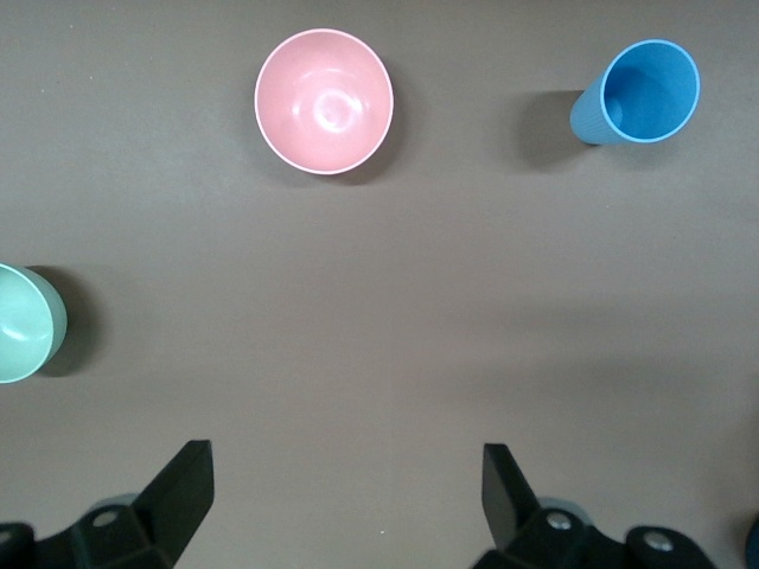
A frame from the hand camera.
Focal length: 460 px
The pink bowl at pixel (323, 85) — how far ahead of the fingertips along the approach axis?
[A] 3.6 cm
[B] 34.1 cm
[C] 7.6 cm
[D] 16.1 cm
[B]

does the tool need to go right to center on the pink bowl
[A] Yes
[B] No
[B]

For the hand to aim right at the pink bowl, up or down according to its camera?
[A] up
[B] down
[A]

